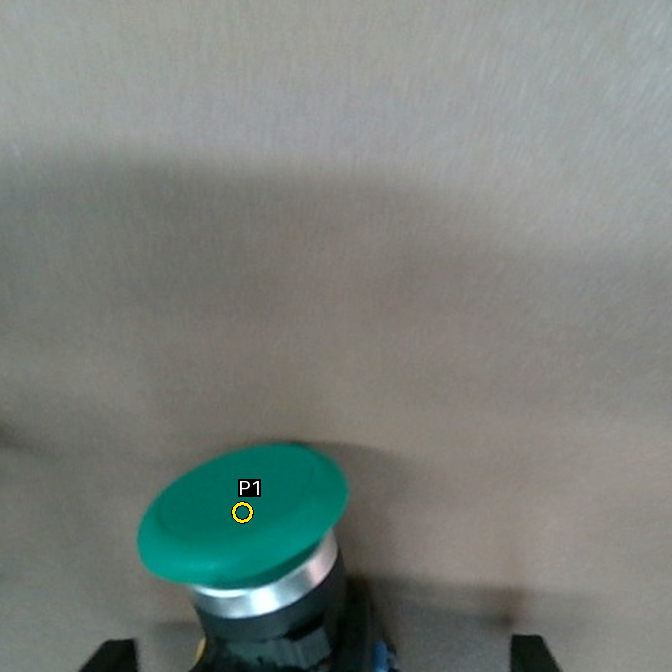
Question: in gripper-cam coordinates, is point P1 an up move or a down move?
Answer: up

